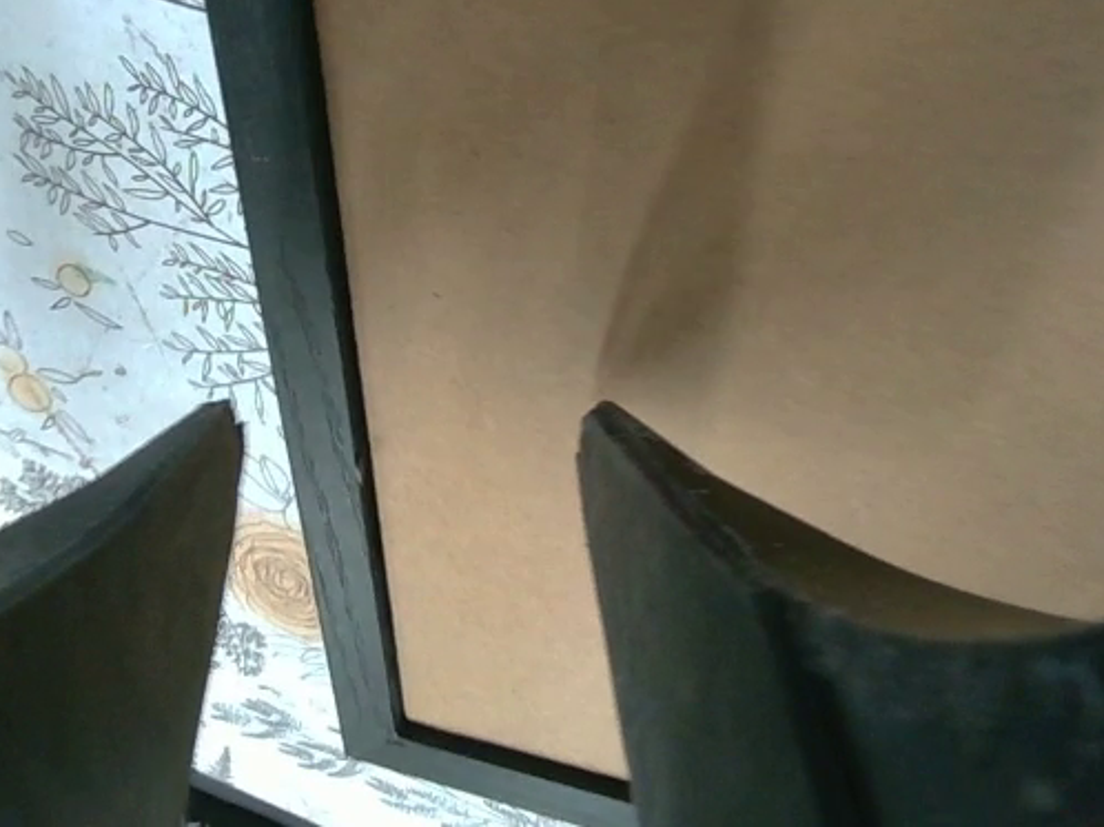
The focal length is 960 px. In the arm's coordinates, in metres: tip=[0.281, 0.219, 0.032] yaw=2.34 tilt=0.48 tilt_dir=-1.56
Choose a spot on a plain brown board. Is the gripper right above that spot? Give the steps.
Plain brown board: at (836, 52)
Going straight down, the gripper lands at: (448, 357)
Gap right in the picture ~ 0.050 m
Gap up in the picture ~ 0.057 m
Picture right, in the arm's axes = (cos(yaw), sin(yaw)) = (cos(2.34), sin(2.34)) = (-0.696, 0.718)
Picture up, in the arm's axes = (-sin(yaw), cos(yaw)) = (-0.718, -0.696)
Move = gap right * picture right + gap up * picture up = 0.050 * (-0.696, 0.718) + 0.057 * (-0.718, -0.696) = (-0.076, -0.004) m
New position = tip + move = (0.281, 0.219) + (-0.076, -0.004) = (0.205, 0.215) m
Length of the move = sqrt((-0.076)**2 + (-0.004)**2) = 0.076 m
Lined up (within 0.02 m)? 0.076 >= 0.02, so no
